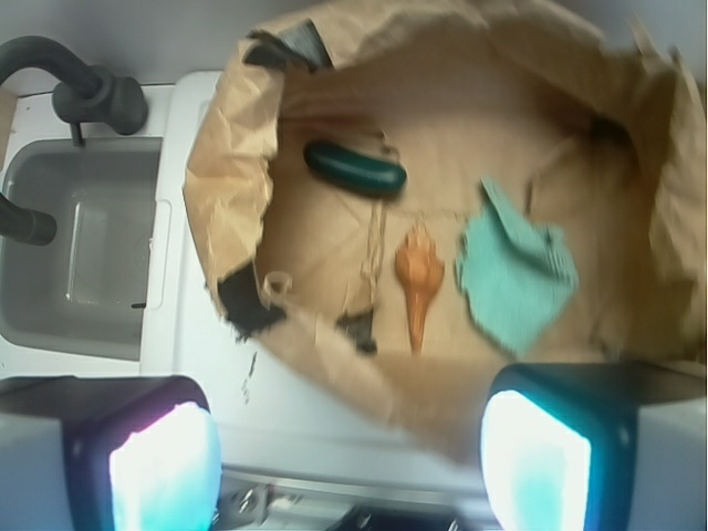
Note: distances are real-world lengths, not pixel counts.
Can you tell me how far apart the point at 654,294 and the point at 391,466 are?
0.191m

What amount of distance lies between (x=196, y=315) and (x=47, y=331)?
0.160 metres

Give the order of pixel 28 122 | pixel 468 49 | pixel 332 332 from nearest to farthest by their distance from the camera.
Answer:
pixel 332 332, pixel 468 49, pixel 28 122

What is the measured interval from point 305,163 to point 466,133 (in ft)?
0.387

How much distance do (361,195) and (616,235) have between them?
0.178 metres

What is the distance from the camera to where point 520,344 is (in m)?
0.232

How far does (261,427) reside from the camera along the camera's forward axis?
25.7 cm

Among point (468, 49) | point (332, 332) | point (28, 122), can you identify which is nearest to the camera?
point (332, 332)

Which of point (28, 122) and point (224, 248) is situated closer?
point (224, 248)

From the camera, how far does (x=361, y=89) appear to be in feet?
0.833

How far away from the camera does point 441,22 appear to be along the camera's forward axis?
176 millimetres

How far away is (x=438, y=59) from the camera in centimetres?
23.0

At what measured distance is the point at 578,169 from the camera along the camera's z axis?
0.812ft

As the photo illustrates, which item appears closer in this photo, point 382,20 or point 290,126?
point 382,20

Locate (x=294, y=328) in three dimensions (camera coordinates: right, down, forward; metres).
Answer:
(-0.016, 0.022, 0.140)

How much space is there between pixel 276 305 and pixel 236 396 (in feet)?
0.506

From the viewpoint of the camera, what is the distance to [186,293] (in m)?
0.269

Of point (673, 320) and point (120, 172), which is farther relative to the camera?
point (120, 172)

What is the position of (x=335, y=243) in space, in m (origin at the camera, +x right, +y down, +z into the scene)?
(-0.001, -0.019, 0.260)

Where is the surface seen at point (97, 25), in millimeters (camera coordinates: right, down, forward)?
(-171, -176, 240)

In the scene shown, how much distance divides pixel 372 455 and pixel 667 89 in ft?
0.891

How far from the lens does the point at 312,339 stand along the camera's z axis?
0.452 ft

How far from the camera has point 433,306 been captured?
251mm
